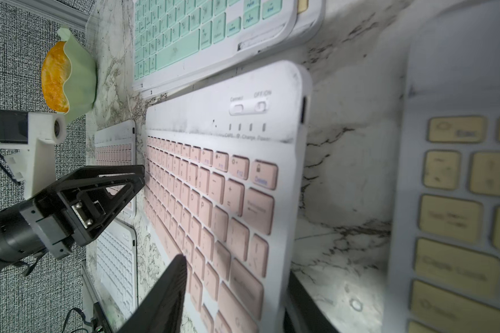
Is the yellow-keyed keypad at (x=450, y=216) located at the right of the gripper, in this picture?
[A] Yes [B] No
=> [A] Yes
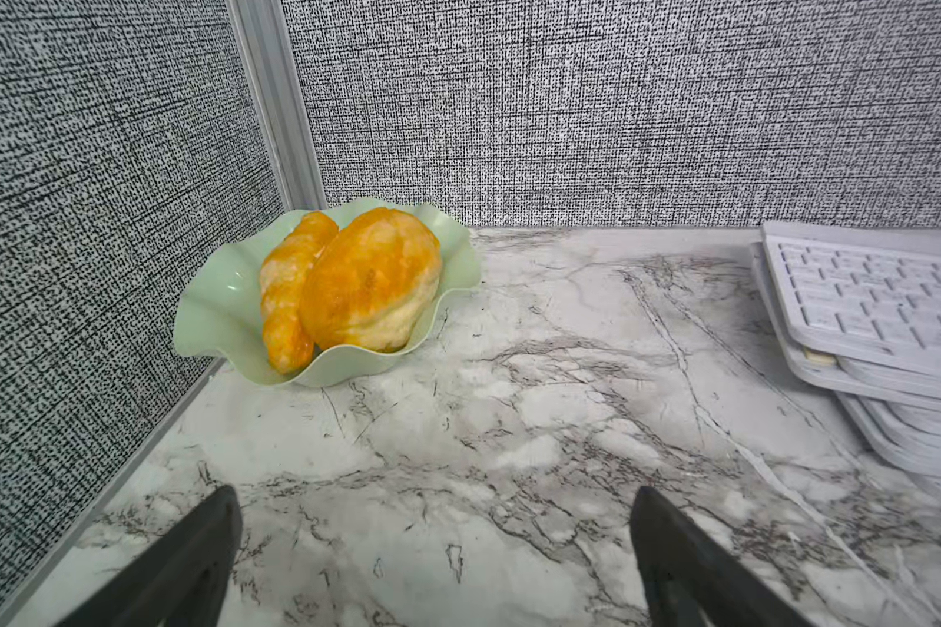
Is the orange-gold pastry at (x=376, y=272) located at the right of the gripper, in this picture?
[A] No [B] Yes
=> [A] No
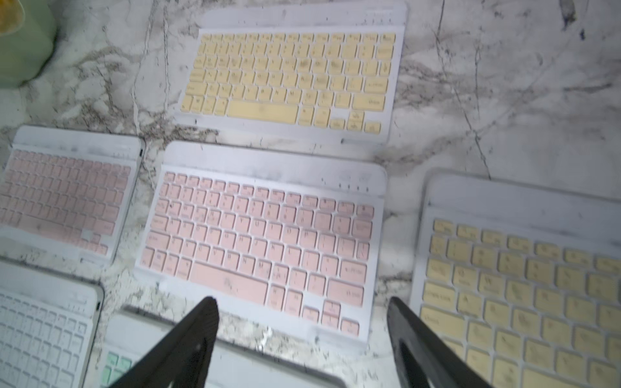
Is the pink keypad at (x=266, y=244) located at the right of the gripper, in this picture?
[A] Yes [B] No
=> [B] No
